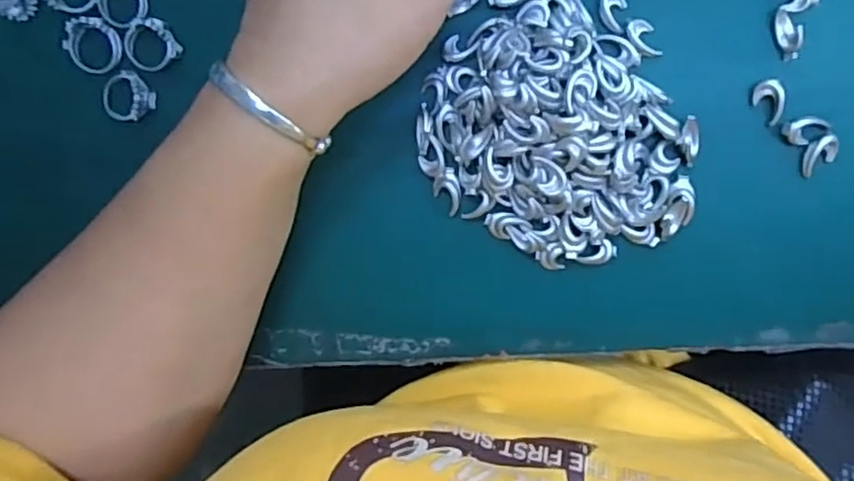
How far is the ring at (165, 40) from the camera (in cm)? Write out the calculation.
Edge pixels: (133, 22), (166, 67)
Actual span ≈ 2.4 cm
Apparent span = sqrt((166 - 133)^2 + (67 - 22)^2) = 56 px
Focal length ≈ 650 px
Distance = focal length * actual span / apparent span = 650 * 2.4 / 56 = 27.9 cm
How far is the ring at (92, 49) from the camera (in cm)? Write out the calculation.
Edge pixels: (61, 46), (122, 46)
Actual span ≈ 2.6 cm
Apparent span = 122 - 61 = 61 px
Distance = focal length * actual span / apparent span = 650 * 2.6 / 61 = 27.7 cm
